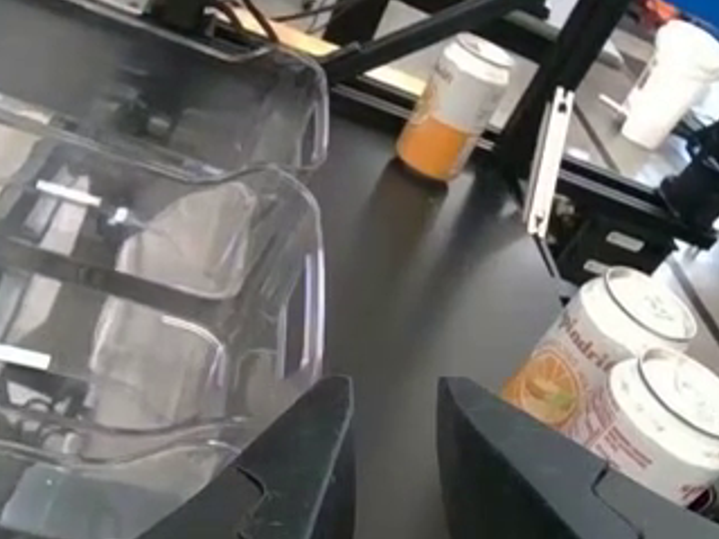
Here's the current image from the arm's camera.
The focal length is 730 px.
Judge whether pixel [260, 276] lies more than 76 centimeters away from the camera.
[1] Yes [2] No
[2] No
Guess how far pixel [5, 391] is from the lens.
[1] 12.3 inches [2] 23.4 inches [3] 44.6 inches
[1] 12.3 inches
